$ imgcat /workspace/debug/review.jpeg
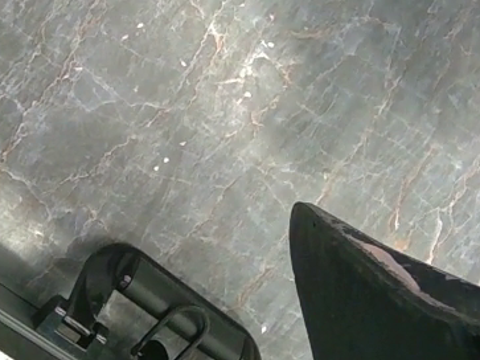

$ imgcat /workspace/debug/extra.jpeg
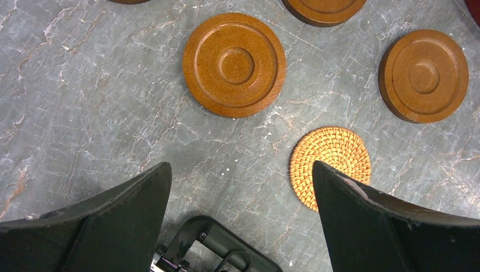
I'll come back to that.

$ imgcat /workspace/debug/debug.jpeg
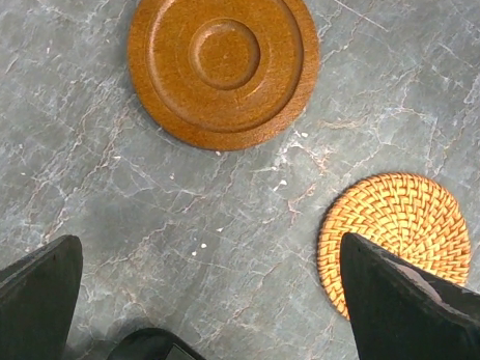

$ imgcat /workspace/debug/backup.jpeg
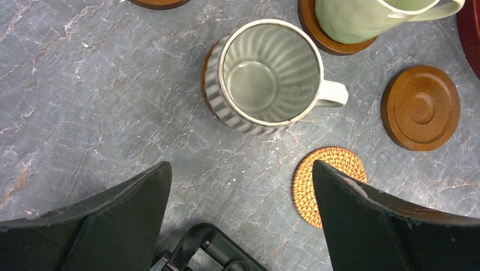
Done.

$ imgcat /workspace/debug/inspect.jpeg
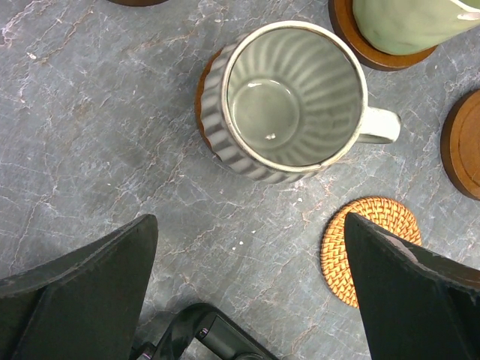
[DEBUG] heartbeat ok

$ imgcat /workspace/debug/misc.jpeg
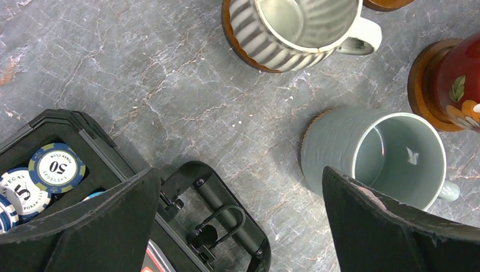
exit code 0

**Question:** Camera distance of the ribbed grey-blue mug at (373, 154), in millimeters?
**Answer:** Approx. 310 mm.

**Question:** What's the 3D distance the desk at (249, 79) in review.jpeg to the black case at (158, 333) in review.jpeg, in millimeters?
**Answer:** Approx. 163 mm.

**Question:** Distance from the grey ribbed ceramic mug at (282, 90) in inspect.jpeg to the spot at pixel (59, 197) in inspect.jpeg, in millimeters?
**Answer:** Approx. 187 mm.

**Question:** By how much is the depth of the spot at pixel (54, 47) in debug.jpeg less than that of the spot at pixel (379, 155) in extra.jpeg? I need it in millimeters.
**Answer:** 38 mm.

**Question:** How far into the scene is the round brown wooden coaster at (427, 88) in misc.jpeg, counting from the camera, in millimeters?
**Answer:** Approx. 315 mm.

